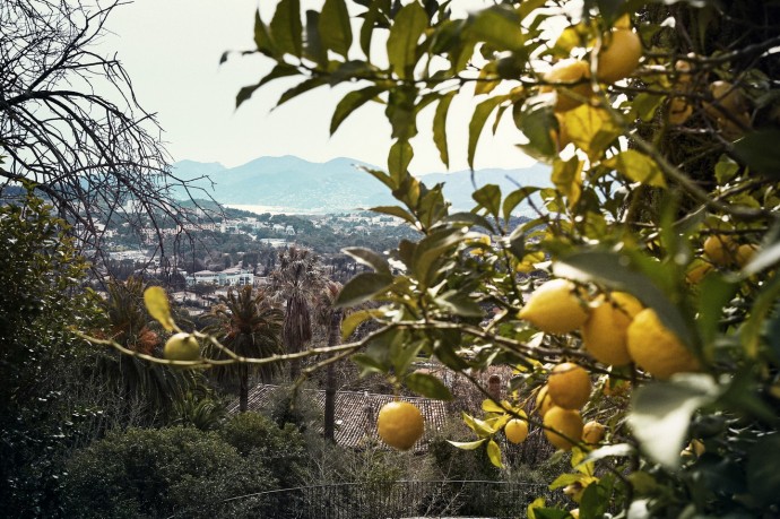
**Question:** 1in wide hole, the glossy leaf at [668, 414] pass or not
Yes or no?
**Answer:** No.

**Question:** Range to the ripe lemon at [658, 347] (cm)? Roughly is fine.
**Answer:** The ripe lemon at [658, 347] sits about 74cm away.

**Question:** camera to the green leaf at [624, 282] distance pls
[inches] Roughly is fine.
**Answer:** About 29in.

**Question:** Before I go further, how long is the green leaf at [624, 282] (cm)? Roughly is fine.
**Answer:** Estimated 13cm.

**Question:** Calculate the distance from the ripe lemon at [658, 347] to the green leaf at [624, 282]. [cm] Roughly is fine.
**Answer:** ~7cm

